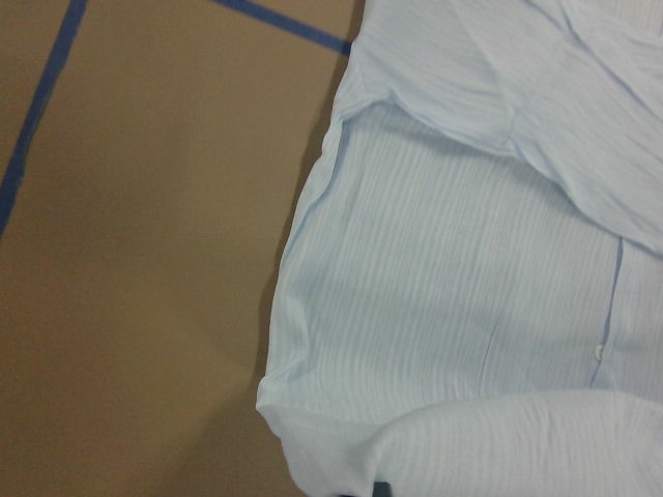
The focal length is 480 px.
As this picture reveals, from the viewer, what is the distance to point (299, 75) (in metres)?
0.320

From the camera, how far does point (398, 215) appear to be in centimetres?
32.7

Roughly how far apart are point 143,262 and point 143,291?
17 millimetres

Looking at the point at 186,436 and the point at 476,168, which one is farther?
the point at 476,168

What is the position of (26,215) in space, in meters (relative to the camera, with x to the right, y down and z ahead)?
(-0.174, -0.020, 0.274)

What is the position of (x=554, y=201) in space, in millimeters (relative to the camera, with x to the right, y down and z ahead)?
(166, -37, 359)

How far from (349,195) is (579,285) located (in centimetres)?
18.8

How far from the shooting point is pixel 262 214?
307 millimetres

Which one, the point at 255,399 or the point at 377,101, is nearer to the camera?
the point at 255,399

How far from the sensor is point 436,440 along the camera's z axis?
0.598ft

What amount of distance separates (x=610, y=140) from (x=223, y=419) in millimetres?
348

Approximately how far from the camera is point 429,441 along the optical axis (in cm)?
18.0

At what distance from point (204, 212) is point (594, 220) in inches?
11.22

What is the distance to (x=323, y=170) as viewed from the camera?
30.8 centimetres

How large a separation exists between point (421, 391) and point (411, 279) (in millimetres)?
75

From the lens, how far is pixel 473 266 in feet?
1.110

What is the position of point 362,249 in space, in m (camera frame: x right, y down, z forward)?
(0.020, -0.002, 0.319)

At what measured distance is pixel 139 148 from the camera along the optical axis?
292mm

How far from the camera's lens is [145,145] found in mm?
293

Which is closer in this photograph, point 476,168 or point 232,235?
point 232,235

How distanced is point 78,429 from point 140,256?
0.103m
